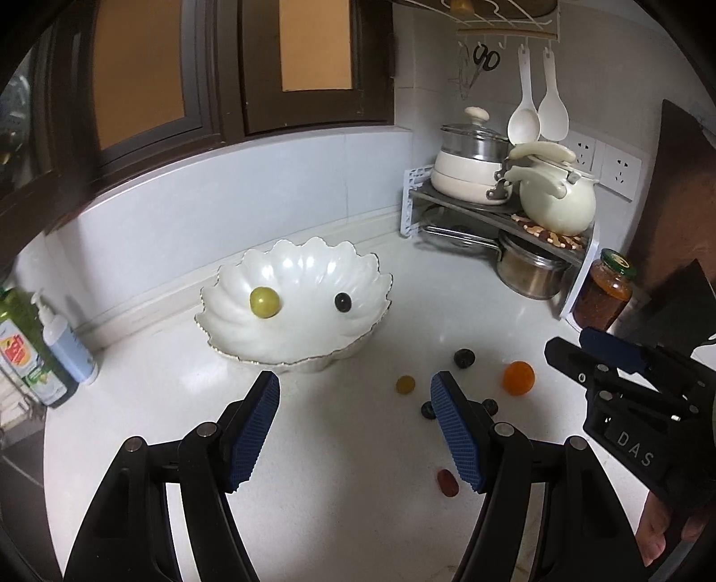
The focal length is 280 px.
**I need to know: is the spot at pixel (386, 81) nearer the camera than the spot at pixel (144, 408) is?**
No

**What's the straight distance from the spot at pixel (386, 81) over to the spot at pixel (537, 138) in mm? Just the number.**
365

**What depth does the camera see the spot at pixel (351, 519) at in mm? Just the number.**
207

